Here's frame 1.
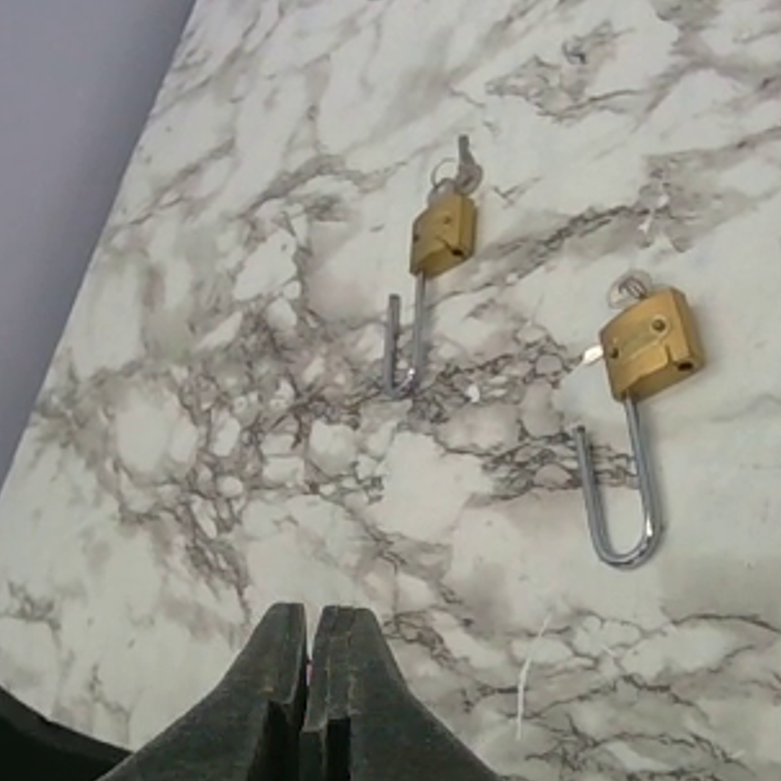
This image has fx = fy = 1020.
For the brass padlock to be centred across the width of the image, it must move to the left.
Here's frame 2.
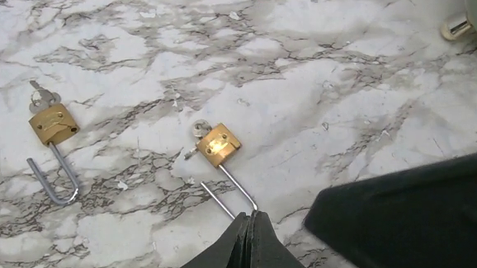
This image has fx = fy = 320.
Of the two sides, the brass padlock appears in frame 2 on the left.
